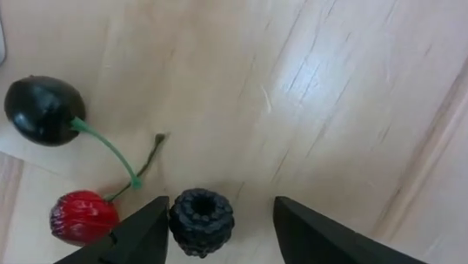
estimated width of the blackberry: 25 millimeters
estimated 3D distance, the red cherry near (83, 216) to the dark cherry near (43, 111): 42 millimeters
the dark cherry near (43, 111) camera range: 99 millimeters
